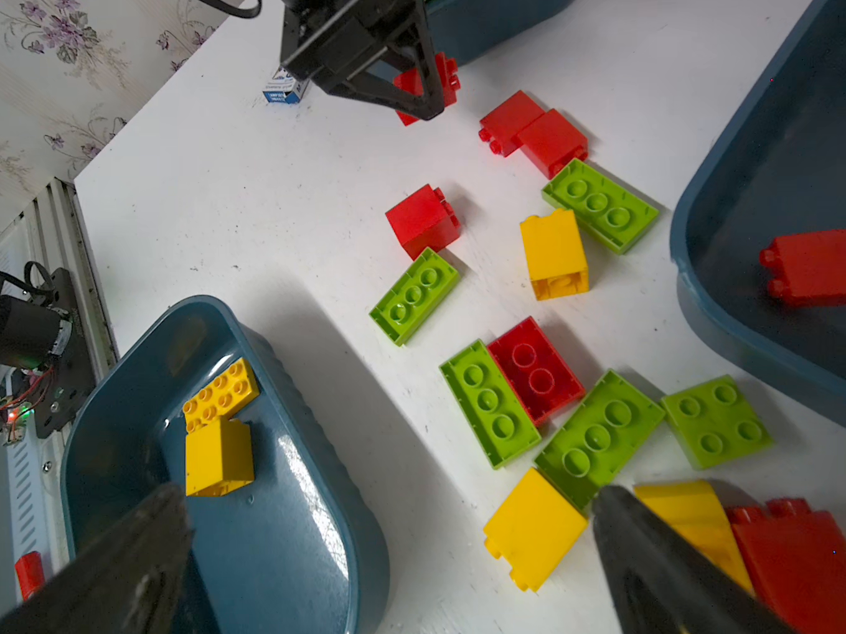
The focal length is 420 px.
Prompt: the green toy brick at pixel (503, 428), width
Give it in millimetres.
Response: 32

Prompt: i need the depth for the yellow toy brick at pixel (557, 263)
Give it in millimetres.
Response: 243

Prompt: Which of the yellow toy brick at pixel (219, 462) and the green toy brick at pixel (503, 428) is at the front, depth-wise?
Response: green toy brick

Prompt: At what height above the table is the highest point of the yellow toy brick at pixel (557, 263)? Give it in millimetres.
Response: 31

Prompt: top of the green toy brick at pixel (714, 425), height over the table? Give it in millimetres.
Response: 24

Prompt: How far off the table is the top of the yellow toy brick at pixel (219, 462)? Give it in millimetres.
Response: 35

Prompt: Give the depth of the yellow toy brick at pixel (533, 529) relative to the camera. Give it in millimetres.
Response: 198

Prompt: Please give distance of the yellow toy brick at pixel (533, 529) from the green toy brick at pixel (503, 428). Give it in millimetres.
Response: 53

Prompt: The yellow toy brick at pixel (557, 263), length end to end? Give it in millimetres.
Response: 48

